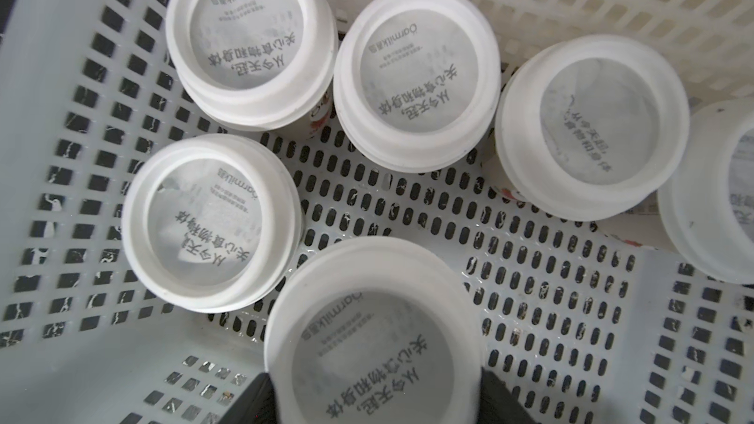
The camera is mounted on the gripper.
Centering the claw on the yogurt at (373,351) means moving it 0.1 centimeters left and 1.8 centimeters up.
